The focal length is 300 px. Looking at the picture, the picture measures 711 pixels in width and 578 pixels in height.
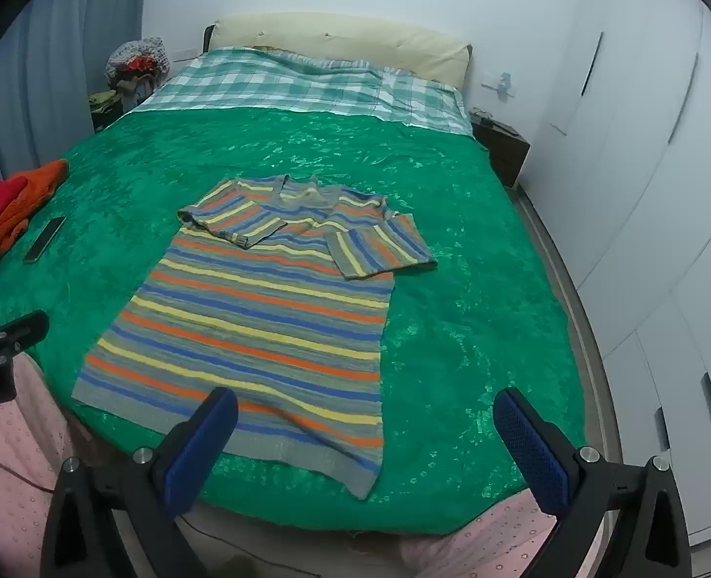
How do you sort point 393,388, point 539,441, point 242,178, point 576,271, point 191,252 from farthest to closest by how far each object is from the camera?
point 576,271, point 242,178, point 191,252, point 393,388, point 539,441

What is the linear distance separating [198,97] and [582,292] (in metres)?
2.226

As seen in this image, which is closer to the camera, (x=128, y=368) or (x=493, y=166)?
(x=128, y=368)

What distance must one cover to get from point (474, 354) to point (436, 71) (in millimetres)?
1748

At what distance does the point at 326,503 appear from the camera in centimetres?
25.3

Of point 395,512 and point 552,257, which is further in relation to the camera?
point 552,257

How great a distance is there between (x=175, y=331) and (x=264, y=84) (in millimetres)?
1489

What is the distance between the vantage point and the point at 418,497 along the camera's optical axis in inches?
10.47

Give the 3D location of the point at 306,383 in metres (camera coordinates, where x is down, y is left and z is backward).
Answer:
(0.109, 0.057, -0.335)

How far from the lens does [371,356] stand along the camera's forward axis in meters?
0.369

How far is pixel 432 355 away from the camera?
38.1 centimetres

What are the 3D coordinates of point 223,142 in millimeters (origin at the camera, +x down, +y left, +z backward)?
(-458, 410, -795)

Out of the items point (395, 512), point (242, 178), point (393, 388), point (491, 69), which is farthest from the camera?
point (491, 69)

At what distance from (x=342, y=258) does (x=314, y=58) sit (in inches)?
62.95

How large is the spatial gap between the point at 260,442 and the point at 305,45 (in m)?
1.954

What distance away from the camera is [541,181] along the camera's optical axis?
1.640 meters

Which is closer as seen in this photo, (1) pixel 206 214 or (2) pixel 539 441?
(2) pixel 539 441

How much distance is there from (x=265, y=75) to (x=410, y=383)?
1.692 metres

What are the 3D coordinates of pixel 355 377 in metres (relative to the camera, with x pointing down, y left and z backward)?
(0.104, 0.000, -0.348)

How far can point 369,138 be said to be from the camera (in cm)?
91.2

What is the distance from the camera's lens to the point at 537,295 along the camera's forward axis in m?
0.479

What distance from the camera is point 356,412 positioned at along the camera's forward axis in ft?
1.050

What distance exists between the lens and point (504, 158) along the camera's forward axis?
5.200 ft
